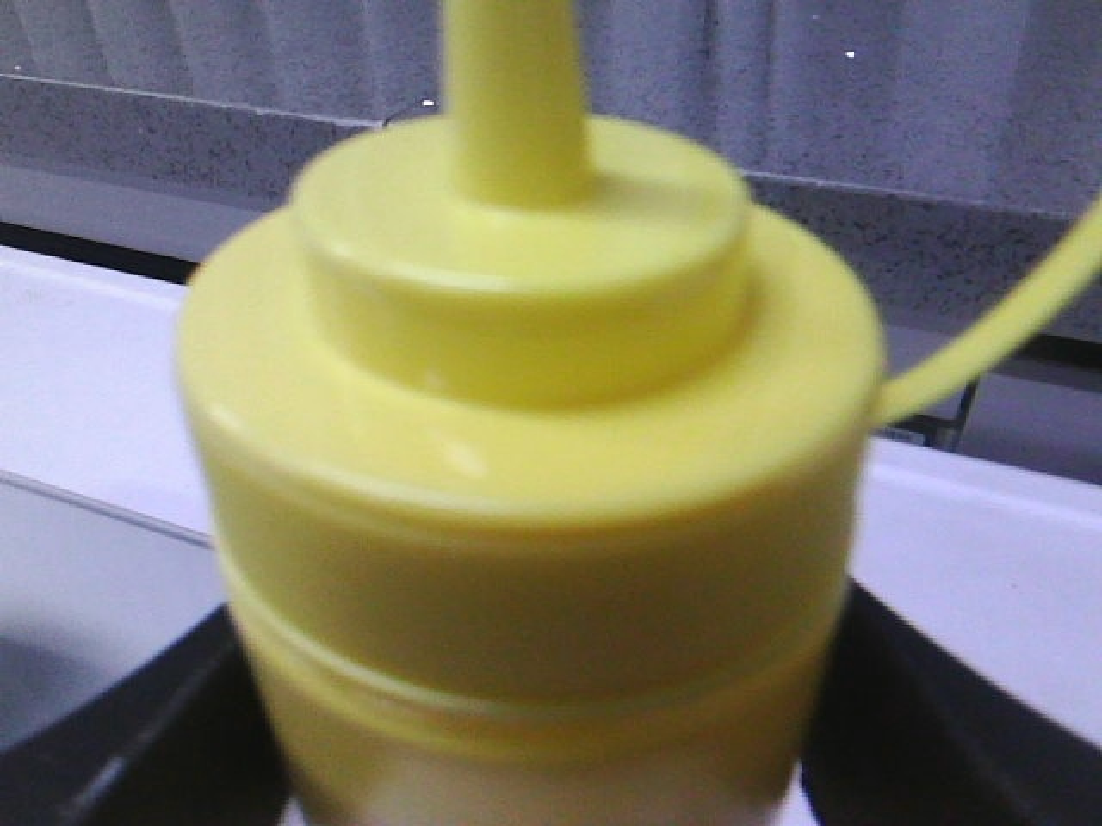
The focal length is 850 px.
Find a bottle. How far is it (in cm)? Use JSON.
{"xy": [534, 400], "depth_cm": 6.3}
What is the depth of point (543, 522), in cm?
5.6
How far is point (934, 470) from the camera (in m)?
0.30
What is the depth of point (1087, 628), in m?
0.25
